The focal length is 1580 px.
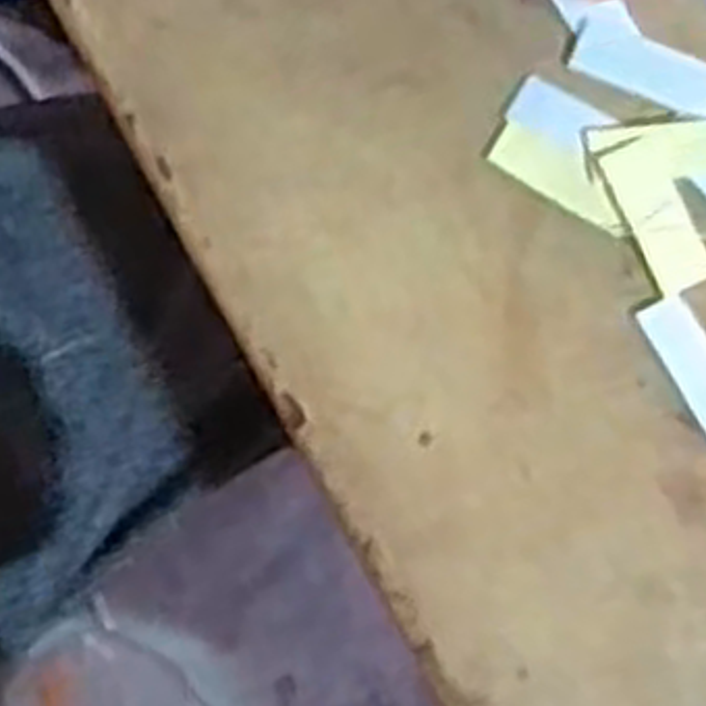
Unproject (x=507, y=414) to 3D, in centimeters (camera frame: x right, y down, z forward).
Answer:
(2.7, 1.1, 28.3)

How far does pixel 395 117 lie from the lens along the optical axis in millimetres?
291

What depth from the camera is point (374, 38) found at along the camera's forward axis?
29.4cm

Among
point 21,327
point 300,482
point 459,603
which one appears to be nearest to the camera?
point 459,603

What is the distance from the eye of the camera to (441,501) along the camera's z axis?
27.7cm

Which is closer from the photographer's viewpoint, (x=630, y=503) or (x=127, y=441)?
(x=630, y=503)

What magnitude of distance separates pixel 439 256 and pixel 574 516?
0.05m

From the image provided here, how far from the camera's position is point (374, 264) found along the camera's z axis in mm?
284

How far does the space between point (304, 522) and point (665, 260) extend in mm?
723

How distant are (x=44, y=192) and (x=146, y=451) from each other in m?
0.09

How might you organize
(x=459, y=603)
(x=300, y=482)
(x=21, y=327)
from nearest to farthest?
(x=459, y=603) < (x=21, y=327) < (x=300, y=482)

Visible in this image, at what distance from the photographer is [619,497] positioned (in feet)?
0.93

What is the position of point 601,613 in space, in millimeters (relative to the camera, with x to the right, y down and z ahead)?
(42, 44, 277)

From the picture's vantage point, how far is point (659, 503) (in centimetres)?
28.2

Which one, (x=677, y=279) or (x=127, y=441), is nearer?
(x=677, y=279)

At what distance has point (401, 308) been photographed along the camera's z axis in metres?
0.28

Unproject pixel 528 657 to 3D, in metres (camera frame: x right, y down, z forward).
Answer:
(0.030, 0.051, 0.275)

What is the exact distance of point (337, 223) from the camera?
28.5 cm

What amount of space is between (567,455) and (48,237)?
0.24 metres

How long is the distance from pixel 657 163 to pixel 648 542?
0.224 feet

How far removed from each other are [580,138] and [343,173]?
0.04 meters

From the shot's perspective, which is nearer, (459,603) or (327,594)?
(459,603)

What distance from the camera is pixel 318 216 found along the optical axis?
28.5 centimetres
